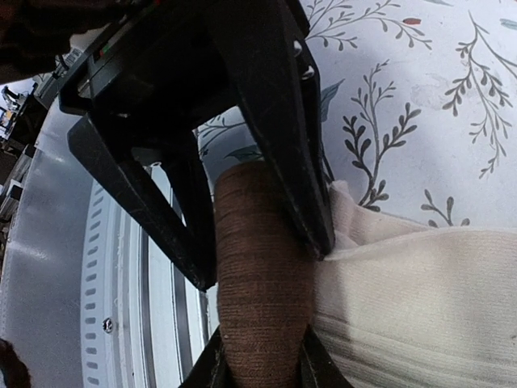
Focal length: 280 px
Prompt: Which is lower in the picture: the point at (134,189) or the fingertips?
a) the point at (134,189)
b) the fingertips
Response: b

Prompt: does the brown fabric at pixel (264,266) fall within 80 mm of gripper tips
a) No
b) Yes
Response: b

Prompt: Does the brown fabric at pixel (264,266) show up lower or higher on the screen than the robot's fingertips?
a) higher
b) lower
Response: a

